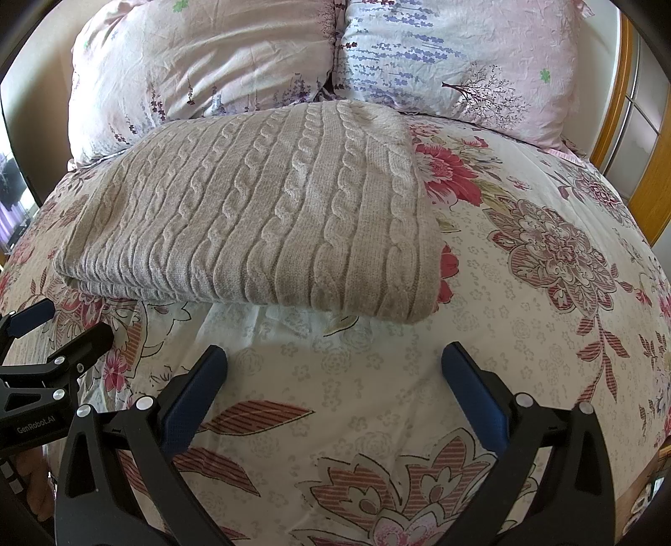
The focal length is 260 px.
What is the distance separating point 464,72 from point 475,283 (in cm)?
31.1

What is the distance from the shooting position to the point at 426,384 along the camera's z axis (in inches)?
3.93

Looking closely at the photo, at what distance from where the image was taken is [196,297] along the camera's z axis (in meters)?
0.105

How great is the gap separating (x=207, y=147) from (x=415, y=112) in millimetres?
295

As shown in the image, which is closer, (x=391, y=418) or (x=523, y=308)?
(x=391, y=418)

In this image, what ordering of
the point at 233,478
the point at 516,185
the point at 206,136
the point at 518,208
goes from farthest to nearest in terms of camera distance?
the point at 516,185 > the point at 518,208 > the point at 206,136 > the point at 233,478

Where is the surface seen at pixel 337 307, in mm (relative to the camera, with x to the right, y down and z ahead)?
(1, 13, 97)

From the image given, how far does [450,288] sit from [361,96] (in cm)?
29.7

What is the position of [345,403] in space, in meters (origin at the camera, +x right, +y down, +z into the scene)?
(0.004, 0.051, 0.095)

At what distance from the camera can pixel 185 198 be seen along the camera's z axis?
0.119m

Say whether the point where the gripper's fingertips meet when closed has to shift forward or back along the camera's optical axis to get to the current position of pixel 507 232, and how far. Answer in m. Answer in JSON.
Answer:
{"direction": "forward", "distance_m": 0.033}

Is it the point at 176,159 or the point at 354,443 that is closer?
the point at 354,443

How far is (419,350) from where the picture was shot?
11.0cm

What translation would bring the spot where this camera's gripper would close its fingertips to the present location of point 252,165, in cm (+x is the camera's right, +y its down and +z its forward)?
(-4.8, -9.8, 0.4)

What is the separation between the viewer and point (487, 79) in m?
0.237

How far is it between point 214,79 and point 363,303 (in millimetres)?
336

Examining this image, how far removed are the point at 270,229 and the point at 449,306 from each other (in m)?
0.095

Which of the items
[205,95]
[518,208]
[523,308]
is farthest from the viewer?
[205,95]

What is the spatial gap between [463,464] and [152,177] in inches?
9.16

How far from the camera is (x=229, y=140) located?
0.153 meters

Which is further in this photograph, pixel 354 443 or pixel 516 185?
pixel 516 185

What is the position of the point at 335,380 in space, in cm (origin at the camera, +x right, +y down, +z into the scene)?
(0.0, 4.4, 10.1)

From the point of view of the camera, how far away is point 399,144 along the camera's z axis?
0.151m

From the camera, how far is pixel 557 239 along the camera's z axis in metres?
0.161

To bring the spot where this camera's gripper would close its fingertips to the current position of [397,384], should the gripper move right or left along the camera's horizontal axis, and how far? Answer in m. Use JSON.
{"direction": "right", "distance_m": 0.025}

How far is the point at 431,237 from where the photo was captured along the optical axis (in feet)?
0.332

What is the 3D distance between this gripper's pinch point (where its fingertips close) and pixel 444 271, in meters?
0.072
